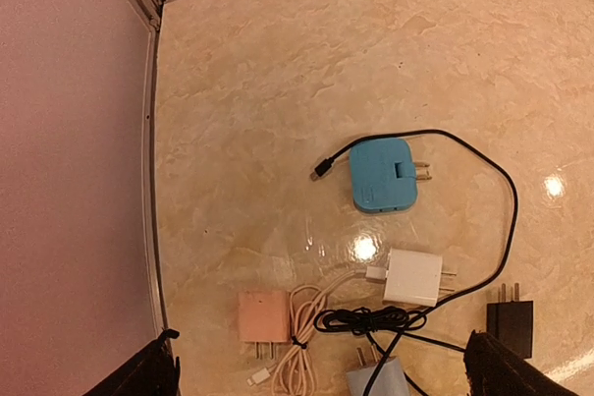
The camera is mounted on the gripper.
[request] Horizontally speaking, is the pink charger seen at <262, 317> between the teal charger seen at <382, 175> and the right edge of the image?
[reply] no
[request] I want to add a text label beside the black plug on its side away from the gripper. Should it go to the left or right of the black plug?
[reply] right
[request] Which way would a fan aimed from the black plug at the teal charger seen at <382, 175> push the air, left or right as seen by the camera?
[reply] left
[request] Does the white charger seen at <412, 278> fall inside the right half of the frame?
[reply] yes
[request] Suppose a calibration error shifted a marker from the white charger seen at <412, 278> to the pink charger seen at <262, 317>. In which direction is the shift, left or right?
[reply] left
